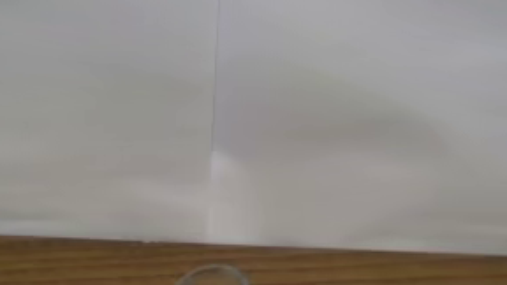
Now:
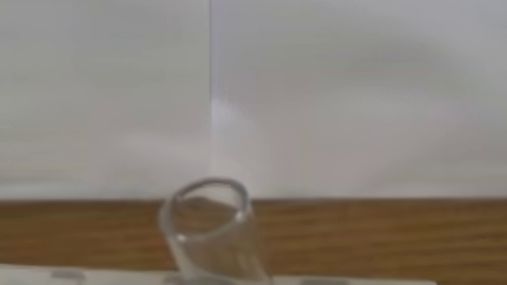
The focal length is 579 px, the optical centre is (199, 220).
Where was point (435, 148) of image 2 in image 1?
[417, 207]
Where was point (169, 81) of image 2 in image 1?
[173, 136]
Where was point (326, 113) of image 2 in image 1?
[317, 171]
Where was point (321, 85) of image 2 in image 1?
[313, 146]
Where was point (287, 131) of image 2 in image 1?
[280, 185]
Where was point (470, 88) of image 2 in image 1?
[451, 156]
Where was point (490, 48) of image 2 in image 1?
[469, 121]
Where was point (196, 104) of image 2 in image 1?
[196, 158]
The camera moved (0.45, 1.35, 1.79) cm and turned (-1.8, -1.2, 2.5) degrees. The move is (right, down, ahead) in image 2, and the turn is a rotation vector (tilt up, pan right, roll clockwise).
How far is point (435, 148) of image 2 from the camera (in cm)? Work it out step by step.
Match in image 1: (417, 207)
Lens distortion: small
Without the rotation = (417, 207) rotated by (1.8, 1.2, -2.5) degrees = (430, 179)
Parallax in y = 179 - 148 = 31 px
Pixels from centre = 179 - 220 = -41 px
Depth = (focal length * move down - pixels from centre * move ahead) / parallax = (579 * 1.35 - (-41) * 1.79) / 31 = (781.65 - (-73.39)) / 31 = 855.04 / 31 = 27.6 cm
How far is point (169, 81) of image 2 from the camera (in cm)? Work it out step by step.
Match in image 1: (173, 136)
Lens distortion: small
Without the rotation = (173, 136) rotated by (1.8, 1.2, -2.5) degrees = (181, 118)
Parallax in y = 118 - 81 = 37 px
Pixels from centre = 118 - 220 = -102 px
Depth = (focal length * move down - pixels from centre * move ahead) / parallax = (579 * 1.35 - (-102) * 1.79) / 37 = (781.65 - (-182.58)) / 37 = 964.23 / 37 = 26.1 cm
